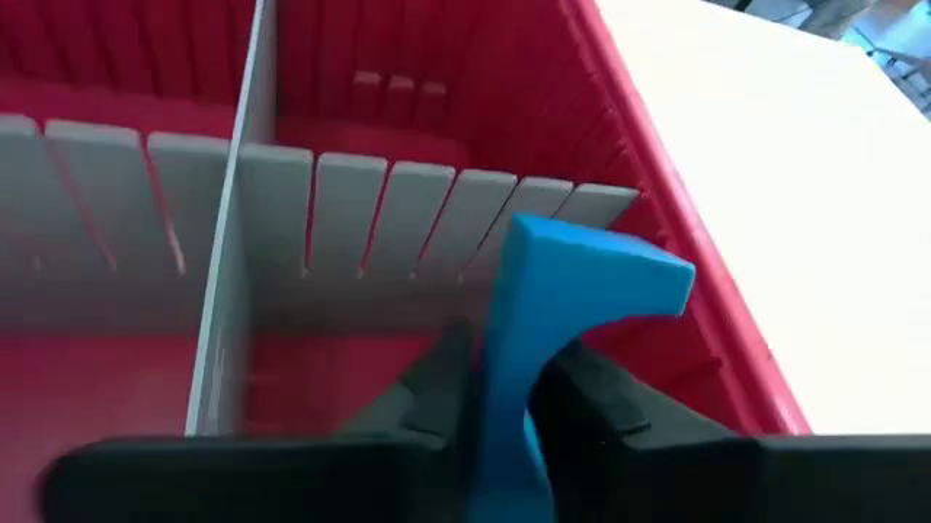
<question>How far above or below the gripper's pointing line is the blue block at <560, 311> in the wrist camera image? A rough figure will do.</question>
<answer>Up: 2 centimetres</answer>
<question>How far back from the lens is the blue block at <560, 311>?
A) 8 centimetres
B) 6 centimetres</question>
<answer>A)</answer>
